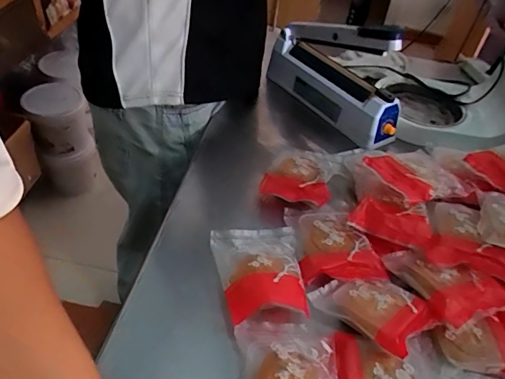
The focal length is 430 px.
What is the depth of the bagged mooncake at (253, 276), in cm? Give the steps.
Edge pixels: (217, 230), (235, 326)
True size ≈ 11.5 cm
Apparent size = √((235 − 217)² + (326 − 230)²) = 98 px
Depth = focal length × true size / apparent size = 430 × 11.5 / 98 = 50.5 cm
